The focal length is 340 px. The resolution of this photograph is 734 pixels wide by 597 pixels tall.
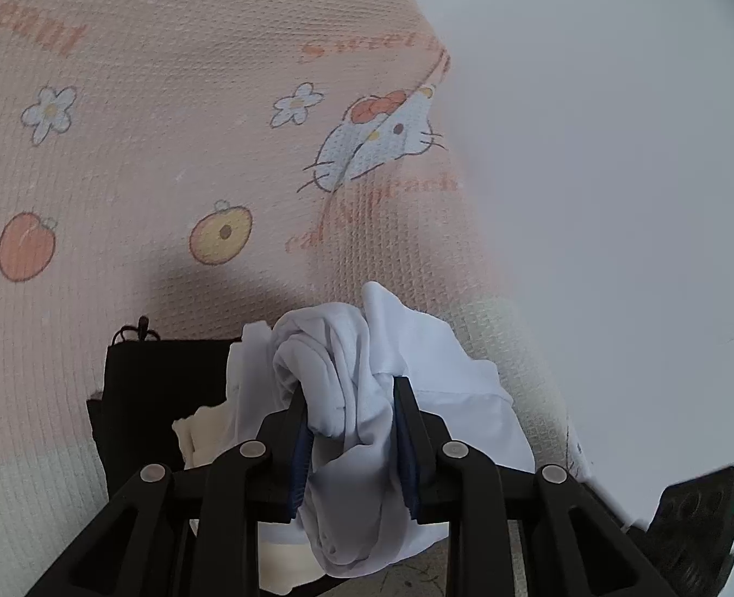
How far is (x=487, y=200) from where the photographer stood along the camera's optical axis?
37.3 centimetres

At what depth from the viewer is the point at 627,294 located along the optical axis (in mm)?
287

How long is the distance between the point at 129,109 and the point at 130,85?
0.93 inches

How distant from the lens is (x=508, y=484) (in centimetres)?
7.1

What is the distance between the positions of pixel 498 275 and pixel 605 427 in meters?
0.22

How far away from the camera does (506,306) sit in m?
0.29

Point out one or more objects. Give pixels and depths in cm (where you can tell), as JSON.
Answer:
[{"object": "black garment", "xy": [149, 394], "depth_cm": 17.5}, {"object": "pink waffle-textured bedcover", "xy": [149, 154], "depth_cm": 25.1}, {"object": "cream garment", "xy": [198, 434]}]

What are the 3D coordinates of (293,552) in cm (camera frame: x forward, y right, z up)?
(12.0, -3.3, -11.9)

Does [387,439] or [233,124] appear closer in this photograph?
[387,439]

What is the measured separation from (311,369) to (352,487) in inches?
1.66

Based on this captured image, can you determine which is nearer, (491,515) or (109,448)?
(491,515)

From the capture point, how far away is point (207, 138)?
0.28m

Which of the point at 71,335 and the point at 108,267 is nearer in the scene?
the point at 71,335

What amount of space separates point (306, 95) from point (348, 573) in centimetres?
39.6

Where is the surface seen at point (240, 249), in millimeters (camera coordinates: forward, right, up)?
(344, -137, 54)

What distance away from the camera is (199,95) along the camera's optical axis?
251 mm

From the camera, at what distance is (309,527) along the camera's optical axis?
0.10 m

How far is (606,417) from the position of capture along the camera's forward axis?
0.955 ft
